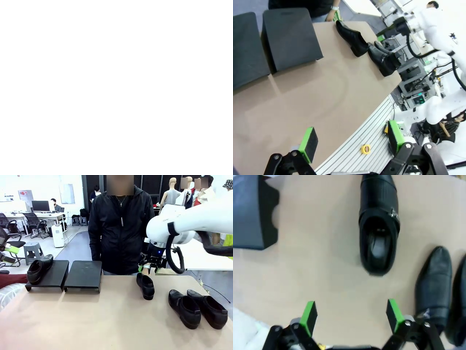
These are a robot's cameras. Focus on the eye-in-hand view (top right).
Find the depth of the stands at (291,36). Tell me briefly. The depth is 441 mm.
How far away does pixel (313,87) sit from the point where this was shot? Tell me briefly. About 536 mm.
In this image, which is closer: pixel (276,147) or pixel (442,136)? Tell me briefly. I'd say pixel (276,147).
